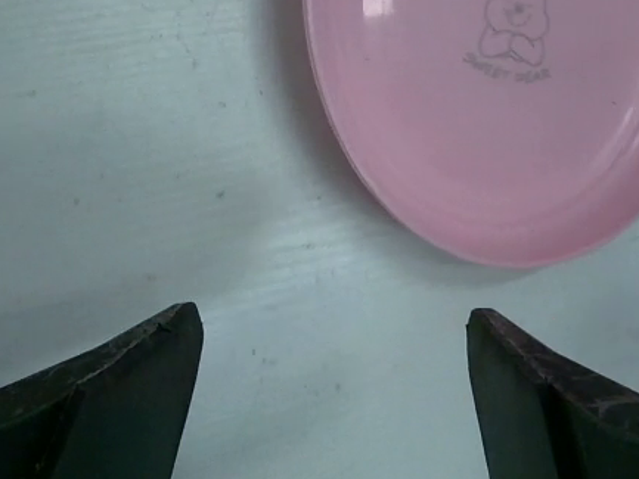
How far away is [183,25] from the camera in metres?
0.192

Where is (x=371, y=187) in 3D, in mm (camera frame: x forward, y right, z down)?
(210, 19, -19)

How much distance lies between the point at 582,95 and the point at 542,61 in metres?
0.028

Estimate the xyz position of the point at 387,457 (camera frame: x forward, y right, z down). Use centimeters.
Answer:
(25.7, 3.1, 9.8)

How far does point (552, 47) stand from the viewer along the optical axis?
0.247 metres

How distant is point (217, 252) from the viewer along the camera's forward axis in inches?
8.30

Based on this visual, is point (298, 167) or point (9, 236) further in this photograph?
point (298, 167)

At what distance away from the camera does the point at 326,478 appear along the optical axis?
247 millimetres

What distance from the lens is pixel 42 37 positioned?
178mm

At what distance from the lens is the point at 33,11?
176 mm

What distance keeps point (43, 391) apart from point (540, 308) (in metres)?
0.237

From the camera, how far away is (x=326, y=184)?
221 millimetres

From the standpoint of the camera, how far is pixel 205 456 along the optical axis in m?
0.224

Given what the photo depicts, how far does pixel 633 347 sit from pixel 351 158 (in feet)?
0.684

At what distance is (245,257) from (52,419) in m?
0.136

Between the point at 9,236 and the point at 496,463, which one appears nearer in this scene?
the point at 496,463

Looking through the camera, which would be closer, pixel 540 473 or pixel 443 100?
pixel 540 473

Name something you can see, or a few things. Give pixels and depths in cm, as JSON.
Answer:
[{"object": "pink plate", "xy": [518, 72], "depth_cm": 24.3}]
